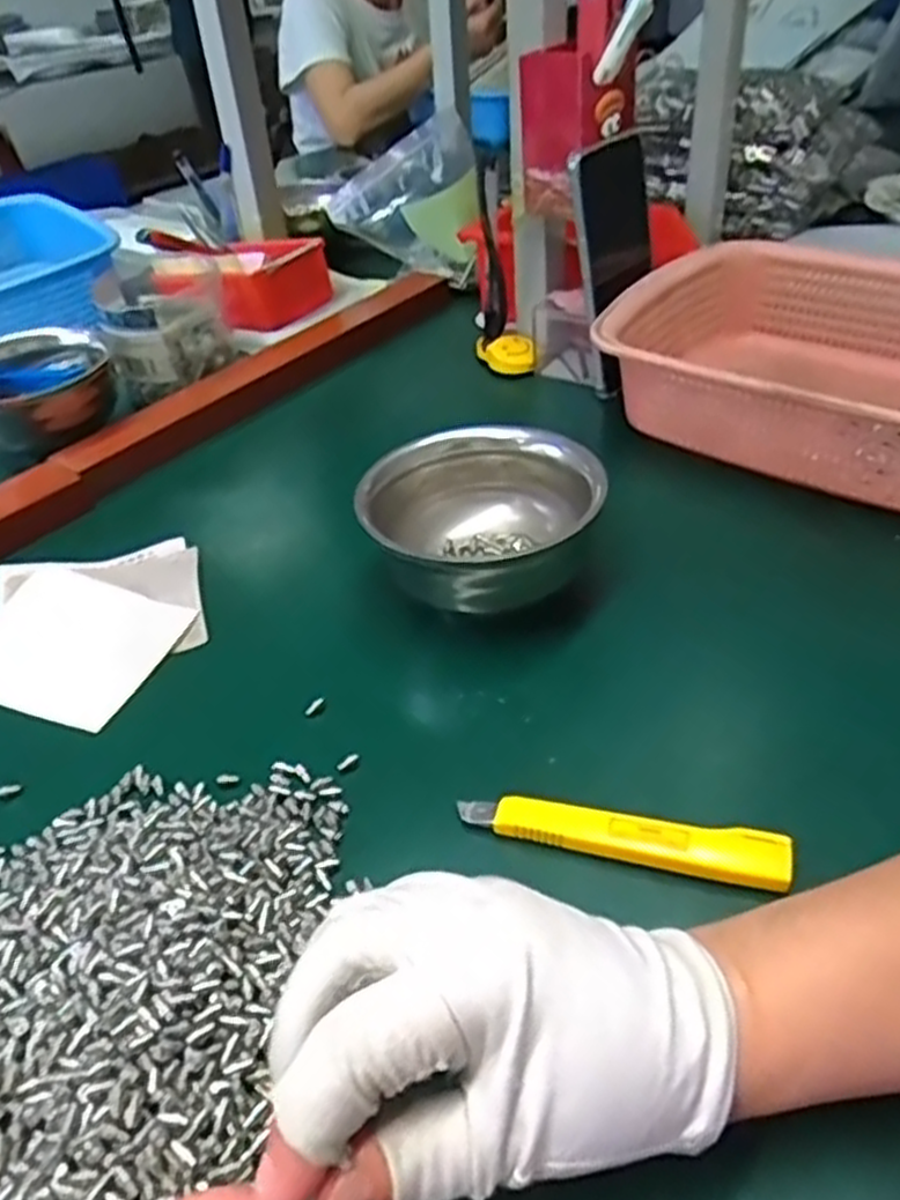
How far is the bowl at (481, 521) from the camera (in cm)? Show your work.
Opposite edges: (353, 499), (607, 497)
True span across the line of sight: about 13.6 cm
Span in pixels = sqrt((607 - 353)^2 + (499 - 497)^2) = 254 px
Focal length: about 860 px
Distance = focal length * true span / span in pixels = 860 * 13.6 / 254 = 46.0 cm
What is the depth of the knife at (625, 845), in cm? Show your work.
Opposite edges: (457, 803), (793, 866)
True span across the line of sight: about 13.5 cm
Span in pixels = sqrt((793 - 457)^2 + (866 - 803)^2) = 342 px
Distance = focal length * true span / span in pixels = 860 * 13.5 / 342 = 33.9 cm
